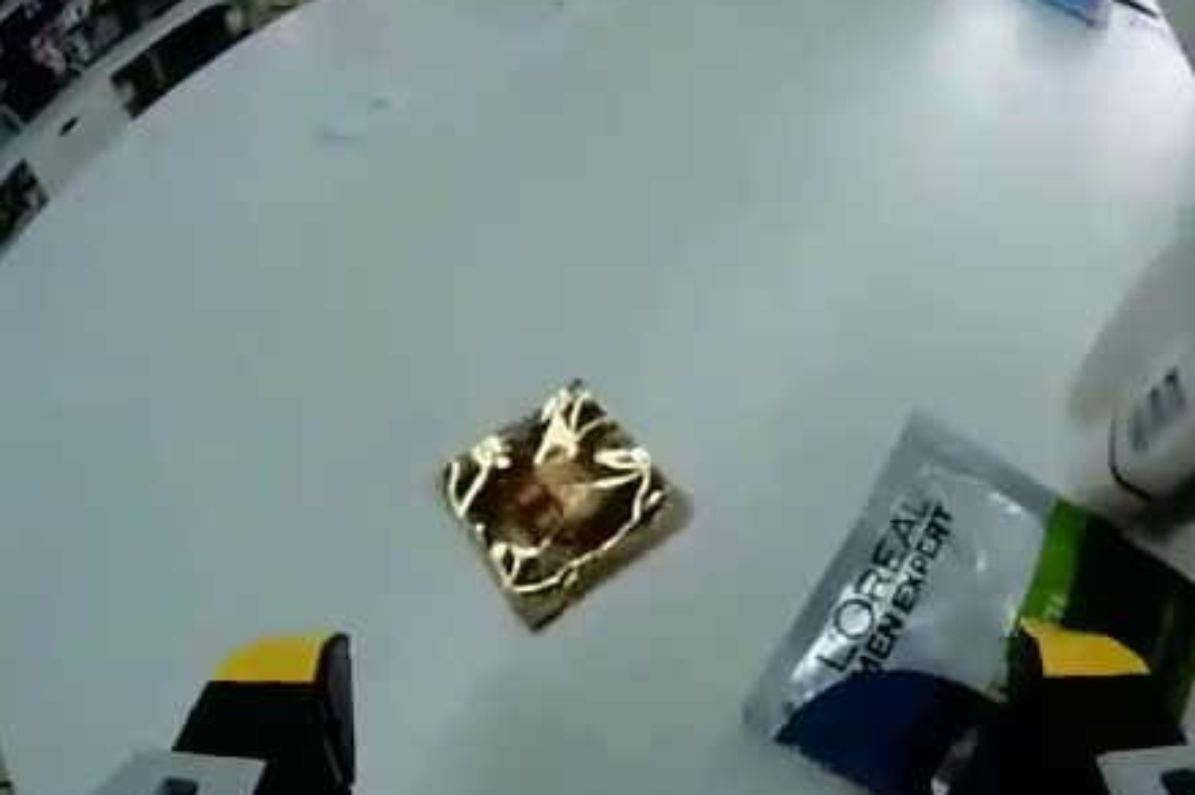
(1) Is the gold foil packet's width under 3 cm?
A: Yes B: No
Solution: B
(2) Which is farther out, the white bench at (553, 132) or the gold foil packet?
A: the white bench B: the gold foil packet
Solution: A
